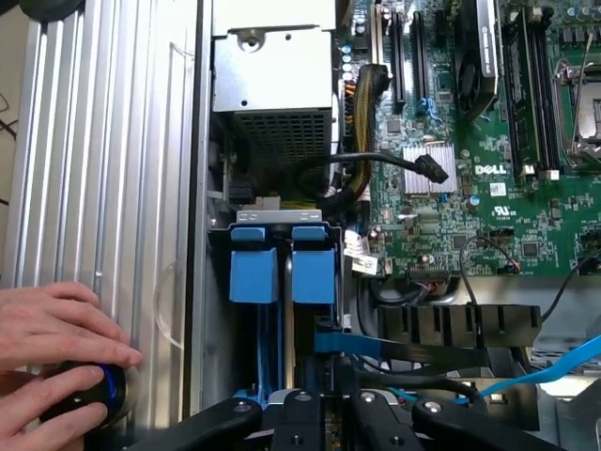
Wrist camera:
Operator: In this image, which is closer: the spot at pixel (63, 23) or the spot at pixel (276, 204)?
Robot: The spot at pixel (276, 204), by the look of it.
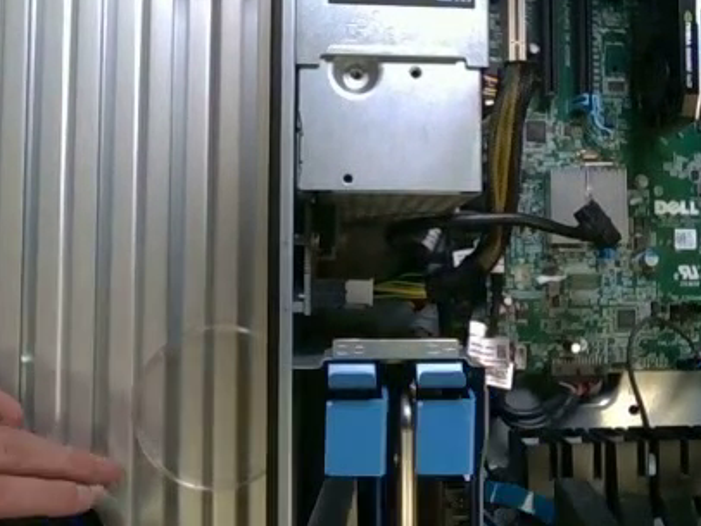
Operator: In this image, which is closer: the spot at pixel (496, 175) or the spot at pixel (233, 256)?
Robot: The spot at pixel (496, 175), by the look of it.
